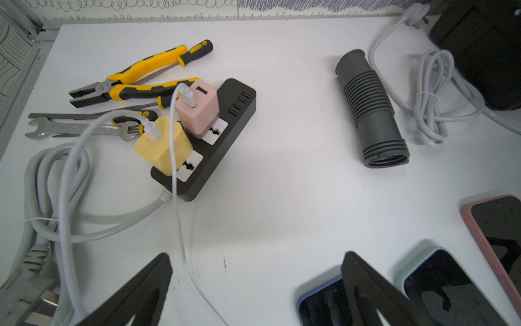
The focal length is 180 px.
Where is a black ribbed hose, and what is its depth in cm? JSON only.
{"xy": [384, 146], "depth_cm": 21.6}
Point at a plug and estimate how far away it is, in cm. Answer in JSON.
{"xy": [415, 12], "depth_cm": 34.2}
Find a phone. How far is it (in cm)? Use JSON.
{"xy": [435, 283], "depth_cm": 18.7}
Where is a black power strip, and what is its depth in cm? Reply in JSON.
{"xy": [236, 94], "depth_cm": 24.4}
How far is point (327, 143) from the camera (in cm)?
25.7
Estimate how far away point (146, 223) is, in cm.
20.8
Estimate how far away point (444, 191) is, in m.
0.236
